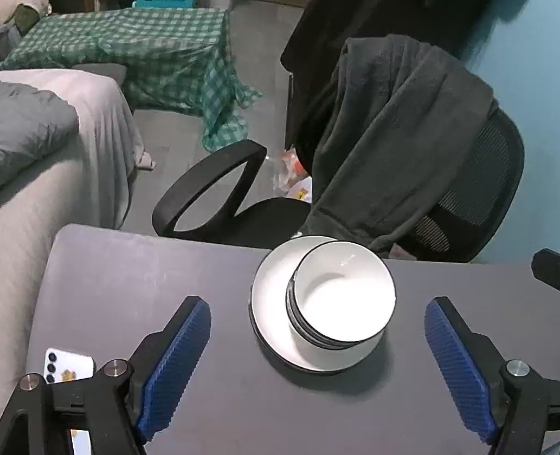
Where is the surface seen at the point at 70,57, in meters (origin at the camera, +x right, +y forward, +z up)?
(-0.964, 1.130, 0.732)

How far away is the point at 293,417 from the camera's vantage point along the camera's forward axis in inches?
13.97

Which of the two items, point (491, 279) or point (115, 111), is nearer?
point (491, 279)

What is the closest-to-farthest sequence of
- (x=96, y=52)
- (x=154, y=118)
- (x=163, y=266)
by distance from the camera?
1. (x=163, y=266)
2. (x=96, y=52)
3. (x=154, y=118)

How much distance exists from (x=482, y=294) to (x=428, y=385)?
0.652 ft

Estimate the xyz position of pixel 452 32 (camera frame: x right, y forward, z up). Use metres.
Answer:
(0.528, 0.805, 0.613)

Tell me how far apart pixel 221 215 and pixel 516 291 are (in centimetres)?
63.0

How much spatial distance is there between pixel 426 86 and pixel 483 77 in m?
0.527

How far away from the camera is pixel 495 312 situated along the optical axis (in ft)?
1.550

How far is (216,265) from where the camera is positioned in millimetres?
441

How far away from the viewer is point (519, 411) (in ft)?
0.187

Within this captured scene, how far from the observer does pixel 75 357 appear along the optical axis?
1.086ft

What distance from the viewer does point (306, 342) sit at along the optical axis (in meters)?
0.354

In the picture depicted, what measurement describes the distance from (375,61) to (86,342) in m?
0.606

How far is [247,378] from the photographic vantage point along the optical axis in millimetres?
372

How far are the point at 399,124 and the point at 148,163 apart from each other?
1.073 meters

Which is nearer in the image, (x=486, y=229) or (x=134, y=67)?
(x=486, y=229)

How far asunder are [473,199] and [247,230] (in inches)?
18.40

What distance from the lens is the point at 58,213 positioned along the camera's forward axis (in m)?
0.724

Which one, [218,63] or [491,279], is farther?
[218,63]

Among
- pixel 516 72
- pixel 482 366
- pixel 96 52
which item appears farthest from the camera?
pixel 96 52

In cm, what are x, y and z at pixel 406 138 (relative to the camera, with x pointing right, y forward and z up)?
(22.7, 55.3, 16.0)

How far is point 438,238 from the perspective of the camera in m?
0.634
